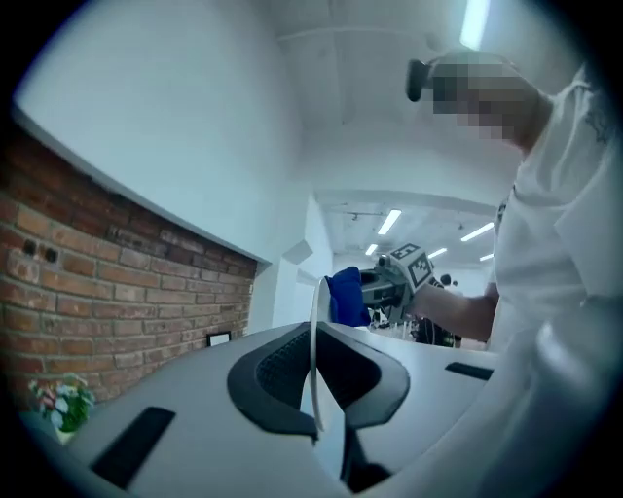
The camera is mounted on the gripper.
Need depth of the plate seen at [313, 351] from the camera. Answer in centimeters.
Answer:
9.6 centimeters
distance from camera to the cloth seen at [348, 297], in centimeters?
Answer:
23.1 centimeters
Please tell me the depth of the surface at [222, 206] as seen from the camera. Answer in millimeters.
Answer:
558 millimeters
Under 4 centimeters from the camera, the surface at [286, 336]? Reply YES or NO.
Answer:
NO
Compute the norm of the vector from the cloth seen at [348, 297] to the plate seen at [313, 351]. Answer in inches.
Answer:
5.8 inches
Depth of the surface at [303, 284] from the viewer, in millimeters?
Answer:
2531 millimeters
